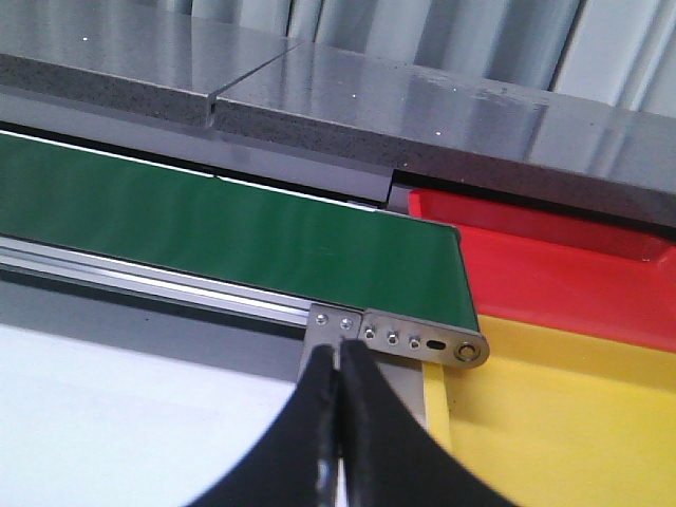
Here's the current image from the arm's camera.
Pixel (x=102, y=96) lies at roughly 0.611 m from the camera.
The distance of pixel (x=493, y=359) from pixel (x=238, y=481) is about 0.378 m.
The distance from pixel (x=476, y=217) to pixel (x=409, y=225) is 0.209 m.
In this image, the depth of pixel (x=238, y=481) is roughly 0.066 m.
